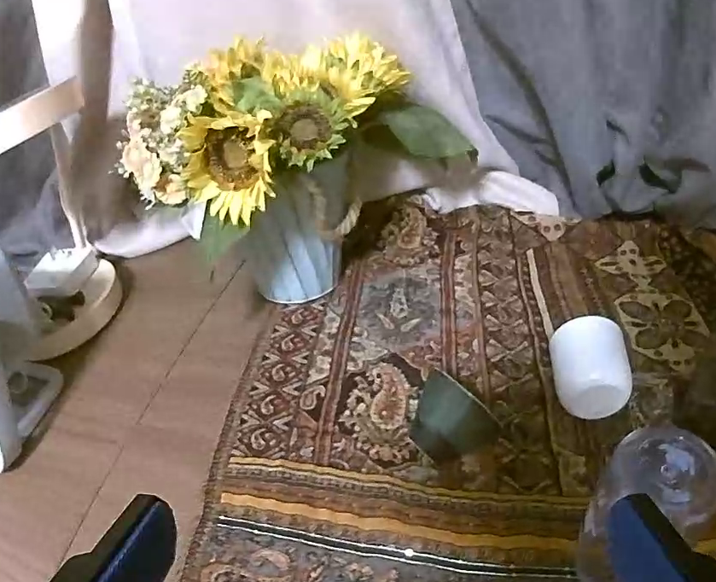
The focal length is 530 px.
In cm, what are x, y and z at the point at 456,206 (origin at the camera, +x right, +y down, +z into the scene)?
(12.7, -11.1, 66.9)

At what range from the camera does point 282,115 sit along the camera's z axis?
0.404 metres

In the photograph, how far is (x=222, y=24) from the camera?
1.701 ft

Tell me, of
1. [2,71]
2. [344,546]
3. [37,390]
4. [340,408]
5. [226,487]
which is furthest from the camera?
[2,71]

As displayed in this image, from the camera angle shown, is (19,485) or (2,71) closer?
(19,485)

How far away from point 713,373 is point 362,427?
0.300 m

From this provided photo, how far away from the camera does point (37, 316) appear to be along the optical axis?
44.9cm

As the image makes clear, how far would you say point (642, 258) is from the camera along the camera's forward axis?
587 mm

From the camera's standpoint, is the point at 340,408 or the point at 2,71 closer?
the point at 340,408

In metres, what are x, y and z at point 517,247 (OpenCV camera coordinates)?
(0.195, -0.057, 0.624)

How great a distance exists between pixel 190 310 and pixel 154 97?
258 mm

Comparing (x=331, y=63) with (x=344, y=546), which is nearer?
(x=344, y=546)

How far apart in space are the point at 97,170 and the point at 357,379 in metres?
0.509

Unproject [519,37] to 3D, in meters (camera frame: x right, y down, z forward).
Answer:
(0.162, -0.270, 0.484)

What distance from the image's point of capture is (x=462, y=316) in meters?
0.526

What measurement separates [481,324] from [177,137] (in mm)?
333

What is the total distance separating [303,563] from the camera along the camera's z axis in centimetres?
32.5

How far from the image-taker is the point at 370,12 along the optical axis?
0.491 metres

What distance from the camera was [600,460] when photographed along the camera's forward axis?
36.4 centimetres

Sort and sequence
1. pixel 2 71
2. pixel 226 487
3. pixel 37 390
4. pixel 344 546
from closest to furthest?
1. pixel 344 546
2. pixel 226 487
3. pixel 37 390
4. pixel 2 71

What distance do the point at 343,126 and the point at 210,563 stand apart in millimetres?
344

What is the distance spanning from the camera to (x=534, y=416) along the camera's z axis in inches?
16.15

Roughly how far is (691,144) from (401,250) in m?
0.366
